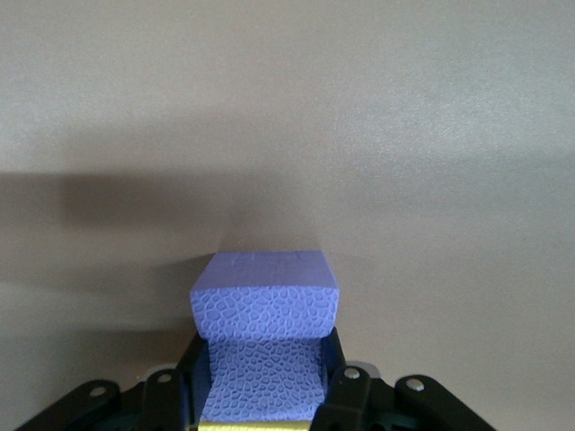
* **the purple block at [264, 310] camera range (centimeters):** 13.7
* **nearest to cam (the point at [264, 271]|the point at [126, 382]):** point at [264, 271]
* **farther from viewpoint the point at [288, 343] vs the point at [491, 276]:** point at [491, 276]
* **measured depth of the point at [16, 175] (centimeters):** 18.7
* **the point at [180, 22] distance to camera (centimeters):** 17.5
* **depth at the point at [161, 61] (centimeters):** 17.8
